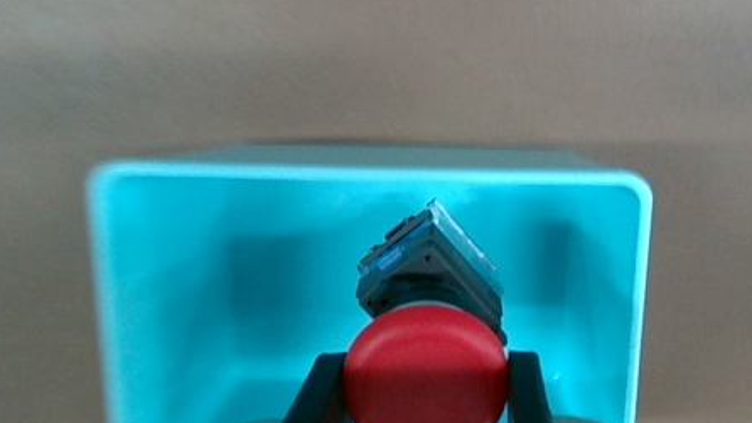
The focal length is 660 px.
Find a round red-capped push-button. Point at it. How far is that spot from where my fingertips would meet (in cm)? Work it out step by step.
Where the fingertips would meet: pixel (427, 390), depth ≈ 16.4 cm
Round red-capped push-button: pixel (424, 368), depth ≈ 14.4 cm
Ahead = object depth - fingertip depth = 14.4 - 16.4 = -2.0 cm
Right of the fingertips ≈ 0.0 cm
Down from the fingertips ≈ -1.3 cm
Distance = sqrt(ahead^2 + right^2 + down^2) = sqrt((-2.0)^2 + 0.0^2 + (-1.3)^2) = 2.4 cm
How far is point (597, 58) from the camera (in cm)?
23.4
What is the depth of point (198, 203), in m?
0.210
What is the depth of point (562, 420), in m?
0.142
